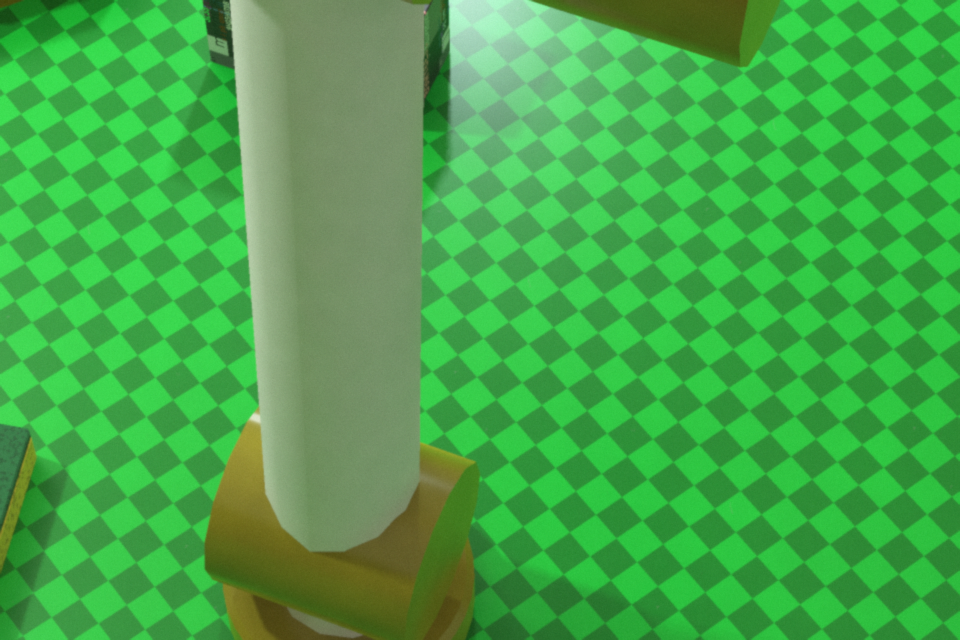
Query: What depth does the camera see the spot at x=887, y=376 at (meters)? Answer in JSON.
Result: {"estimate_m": 1.66}
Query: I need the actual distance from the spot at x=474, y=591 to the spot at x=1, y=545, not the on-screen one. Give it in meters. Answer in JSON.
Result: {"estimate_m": 0.26}
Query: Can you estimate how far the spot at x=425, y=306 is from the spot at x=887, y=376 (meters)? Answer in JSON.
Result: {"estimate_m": 0.27}
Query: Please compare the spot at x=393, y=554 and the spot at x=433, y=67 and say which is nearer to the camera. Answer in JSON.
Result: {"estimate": "spot at x=393, y=554"}
